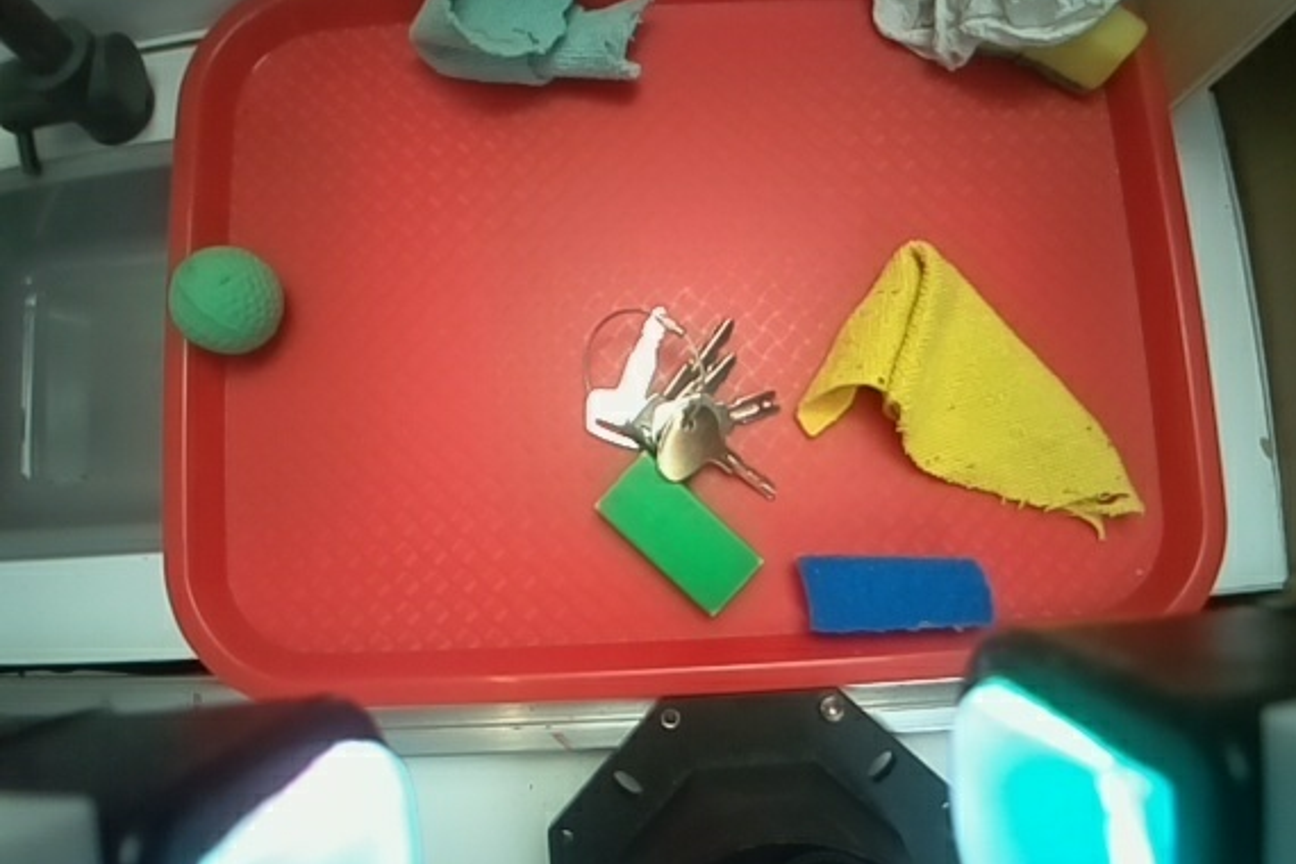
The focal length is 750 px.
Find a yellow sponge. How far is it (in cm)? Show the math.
Pixel: (1090, 48)
Edges: (1046, 75), (1146, 30)
Apparent size = √((1146 - 1046)² + (75 - 30)²) = 110 px
True size ≈ 4.2 cm
Distance = focal length · true size / apparent size = 750 · 4.2 / 110 = 28.6 cm
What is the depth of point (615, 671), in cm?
27.7
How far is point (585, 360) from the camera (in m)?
0.298
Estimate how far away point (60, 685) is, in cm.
28.4
